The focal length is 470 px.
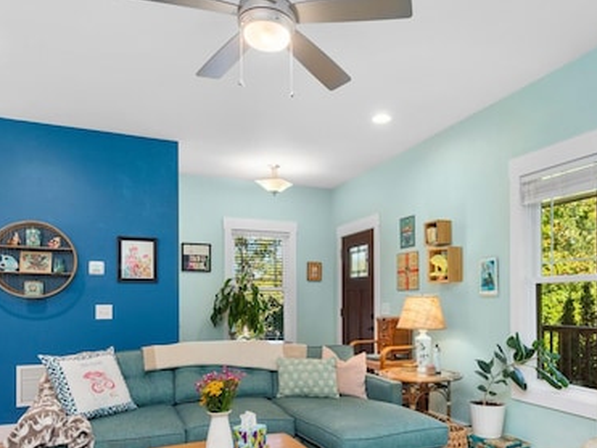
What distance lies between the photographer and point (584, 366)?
296 centimetres

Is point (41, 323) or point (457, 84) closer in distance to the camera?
point (457, 84)

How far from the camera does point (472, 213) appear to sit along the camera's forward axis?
390 centimetres

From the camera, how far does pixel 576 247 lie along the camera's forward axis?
3.12 m

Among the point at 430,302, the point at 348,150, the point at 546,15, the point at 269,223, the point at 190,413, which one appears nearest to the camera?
the point at 546,15

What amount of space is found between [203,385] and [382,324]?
107 inches

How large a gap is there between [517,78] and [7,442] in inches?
154

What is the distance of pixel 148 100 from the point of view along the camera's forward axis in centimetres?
391

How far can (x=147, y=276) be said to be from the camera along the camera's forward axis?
15.1 feet

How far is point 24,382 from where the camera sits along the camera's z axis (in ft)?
13.6

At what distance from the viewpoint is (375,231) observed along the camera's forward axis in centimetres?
539

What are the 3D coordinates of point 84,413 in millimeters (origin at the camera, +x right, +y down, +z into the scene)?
(-1324, 1189, 2935)

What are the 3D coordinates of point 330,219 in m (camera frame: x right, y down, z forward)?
(0.46, -0.02, 6.56)

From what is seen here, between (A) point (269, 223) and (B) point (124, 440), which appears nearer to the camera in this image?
(B) point (124, 440)

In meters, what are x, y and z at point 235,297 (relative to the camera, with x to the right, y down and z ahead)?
(-0.73, 0.90, 5.68)

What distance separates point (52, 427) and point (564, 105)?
12.1 ft

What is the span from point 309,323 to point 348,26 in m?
4.27

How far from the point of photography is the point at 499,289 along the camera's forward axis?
3511 millimetres

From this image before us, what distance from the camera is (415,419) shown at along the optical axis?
2766mm

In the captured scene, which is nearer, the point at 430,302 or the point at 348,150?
the point at 430,302

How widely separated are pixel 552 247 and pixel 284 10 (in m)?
2.44

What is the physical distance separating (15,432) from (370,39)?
3.00 meters

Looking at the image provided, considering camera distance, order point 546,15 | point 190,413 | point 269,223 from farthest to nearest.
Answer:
point 269,223 > point 190,413 > point 546,15
